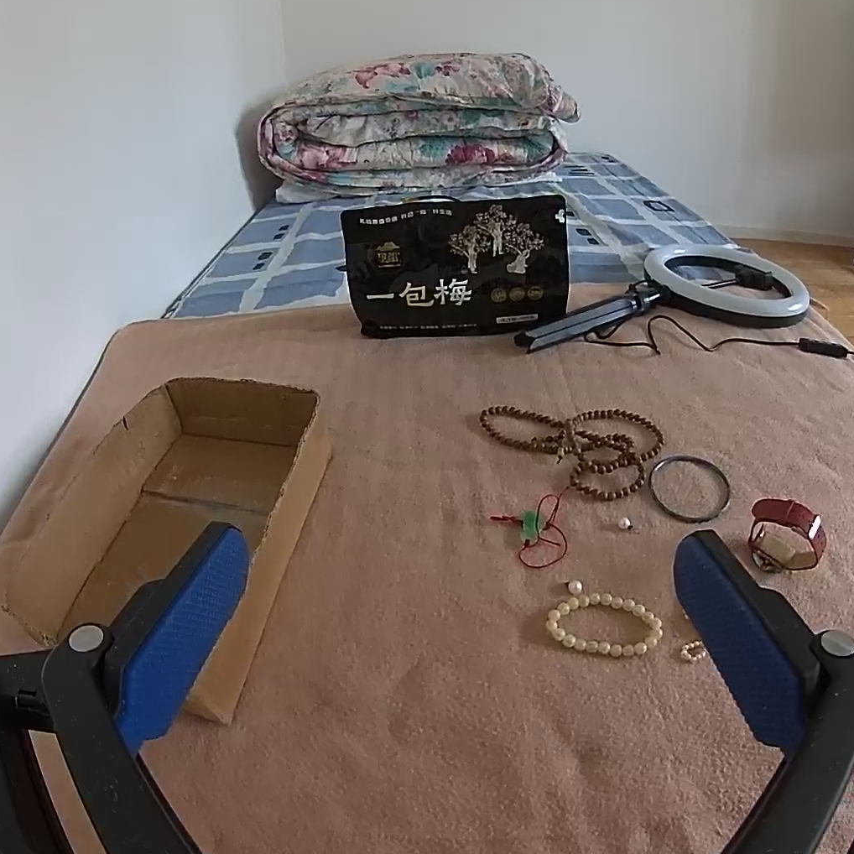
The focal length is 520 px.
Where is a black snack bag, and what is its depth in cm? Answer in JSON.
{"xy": [428, 264], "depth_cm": 53.7}
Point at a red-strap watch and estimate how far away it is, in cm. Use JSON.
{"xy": [773, 549], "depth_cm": 30.9}
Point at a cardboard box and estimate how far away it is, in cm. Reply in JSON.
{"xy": [204, 450], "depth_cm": 42.4}
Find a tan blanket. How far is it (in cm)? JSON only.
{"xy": [413, 722], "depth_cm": 24.5}
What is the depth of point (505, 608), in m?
0.305
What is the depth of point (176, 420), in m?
0.434
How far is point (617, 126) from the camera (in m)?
1.520
